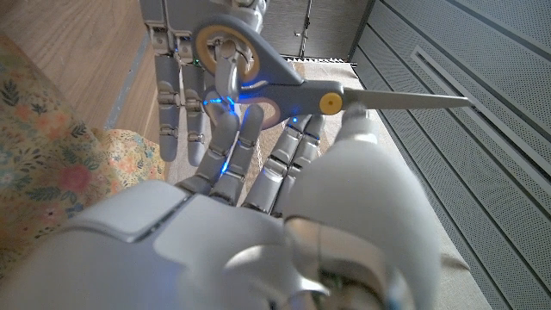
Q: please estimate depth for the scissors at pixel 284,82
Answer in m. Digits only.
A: 0.140
